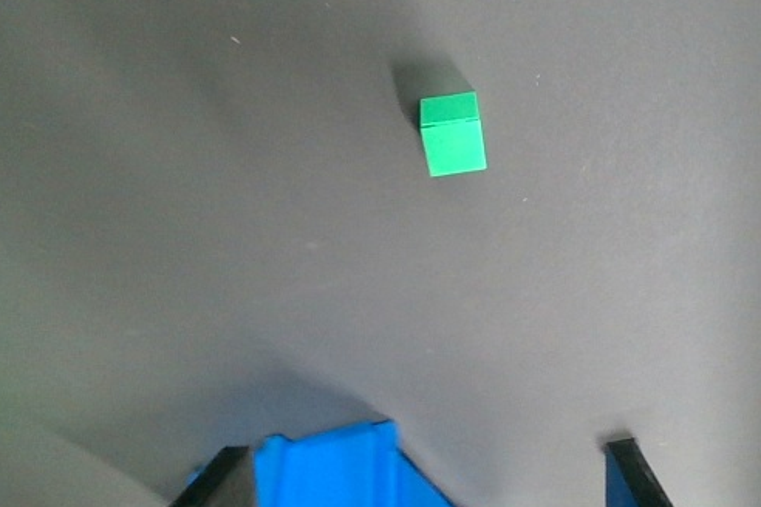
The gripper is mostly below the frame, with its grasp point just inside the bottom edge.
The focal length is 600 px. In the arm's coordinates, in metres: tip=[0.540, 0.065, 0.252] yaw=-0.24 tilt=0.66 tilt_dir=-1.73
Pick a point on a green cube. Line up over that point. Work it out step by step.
Green cube: pixel (450, 118)
Going straight down, the gripper lands at: (420, 69)
Error right in the picture ≈ 0.016 m
Error up in the picture ≈ -0.020 m
Picture right, in the arm's axes = (cos(yaw), sin(yaw)) = (cos(-0.24), sin(-0.24)) = (0.971, -0.238)
Picture up, in the arm's axes = (-sin(yaw), cos(yaw)) = (0.238, 0.971)
Move = error right * picture right + error up * picture up = 0.016 * (0.971, -0.238) + (-0.020) * (0.238, 0.971) = (0.011, -0.023) m
Target = tip + move = (0.540, 0.065) + (0.011, -0.023) = (0.551, 0.042) m
Distance to move = sqrt(0.011^2 + (-0.023)^2) = 0.025 m
Lined up to begin with (within 0.02 m)? 0.025 >= 0.02, so no
